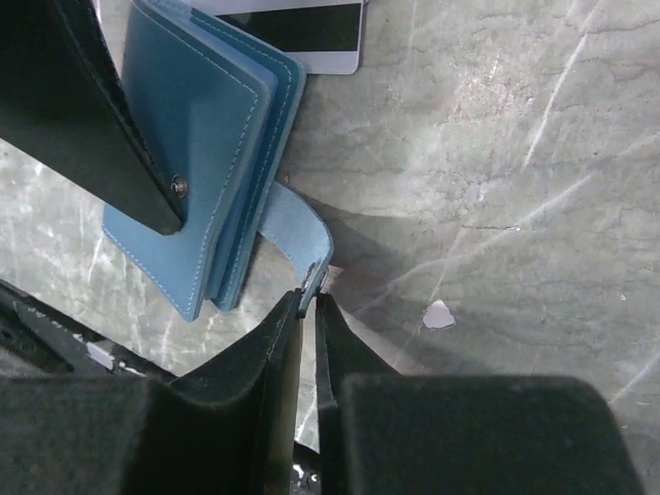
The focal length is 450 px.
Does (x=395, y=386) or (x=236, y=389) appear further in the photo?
(x=236, y=389)

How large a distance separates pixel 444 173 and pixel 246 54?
0.078 metres

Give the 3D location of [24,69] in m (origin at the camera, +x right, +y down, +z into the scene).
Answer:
(-0.093, -0.054, 0.133)

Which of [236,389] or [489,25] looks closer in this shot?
[236,389]

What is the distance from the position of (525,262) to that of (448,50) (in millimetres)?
60

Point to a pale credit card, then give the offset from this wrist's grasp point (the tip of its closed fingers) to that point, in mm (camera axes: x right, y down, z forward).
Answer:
(302, 36), offset (-1, -85, -8)

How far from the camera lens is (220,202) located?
15.4 cm

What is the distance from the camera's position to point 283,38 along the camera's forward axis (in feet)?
0.477

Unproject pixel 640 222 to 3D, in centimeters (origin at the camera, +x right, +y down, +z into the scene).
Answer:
(7.1, -0.6, 10.2)

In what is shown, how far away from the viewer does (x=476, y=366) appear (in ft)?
0.434

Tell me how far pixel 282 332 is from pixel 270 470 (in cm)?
3.7

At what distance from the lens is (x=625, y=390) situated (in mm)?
111

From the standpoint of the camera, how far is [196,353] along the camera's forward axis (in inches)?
8.39

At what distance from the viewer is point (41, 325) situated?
31.1 cm

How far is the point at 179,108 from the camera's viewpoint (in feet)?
0.504

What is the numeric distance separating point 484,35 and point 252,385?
0.100 m

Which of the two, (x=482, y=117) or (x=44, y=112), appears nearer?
(x=482, y=117)

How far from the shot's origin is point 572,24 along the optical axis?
0.101 m
